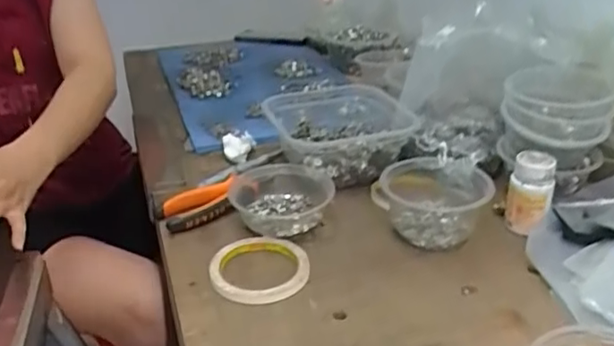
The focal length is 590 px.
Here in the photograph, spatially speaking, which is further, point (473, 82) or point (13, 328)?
point (473, 82)

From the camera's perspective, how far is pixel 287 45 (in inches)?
50.56

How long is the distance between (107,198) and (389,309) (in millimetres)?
572

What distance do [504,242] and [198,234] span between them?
1.074ft

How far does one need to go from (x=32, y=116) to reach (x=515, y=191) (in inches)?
25.81

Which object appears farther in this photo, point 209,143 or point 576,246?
point 209,143

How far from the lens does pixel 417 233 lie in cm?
62.7

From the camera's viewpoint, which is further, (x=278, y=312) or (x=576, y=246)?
(x=576, y=246)

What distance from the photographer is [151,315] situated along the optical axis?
753 millimetres

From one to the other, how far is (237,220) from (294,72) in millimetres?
480

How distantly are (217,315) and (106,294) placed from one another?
11.36 inches

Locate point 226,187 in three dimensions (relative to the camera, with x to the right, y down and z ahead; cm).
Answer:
(-9.5, 1.7, 70.3)

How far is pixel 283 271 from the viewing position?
0.573 meters

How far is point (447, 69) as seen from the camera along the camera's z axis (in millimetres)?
763

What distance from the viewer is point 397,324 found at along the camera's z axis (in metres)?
0.521

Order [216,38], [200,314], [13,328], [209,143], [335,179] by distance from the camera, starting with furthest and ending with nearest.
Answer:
[216,38]
[209,143]
[335,179]
[13,328]
[200,314]

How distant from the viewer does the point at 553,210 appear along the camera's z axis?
64.1 cm

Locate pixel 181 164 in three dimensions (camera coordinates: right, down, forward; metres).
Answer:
(-0.172, -0.012, 0.810)

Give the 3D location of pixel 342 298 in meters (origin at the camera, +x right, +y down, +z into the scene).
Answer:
(0.033, 0.115, 0.549)

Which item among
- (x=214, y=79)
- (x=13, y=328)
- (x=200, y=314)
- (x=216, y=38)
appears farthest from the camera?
(x=216, y=38)

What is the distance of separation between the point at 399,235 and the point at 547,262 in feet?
0.479

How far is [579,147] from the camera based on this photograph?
2.113ft

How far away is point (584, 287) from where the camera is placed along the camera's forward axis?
0.541 meters
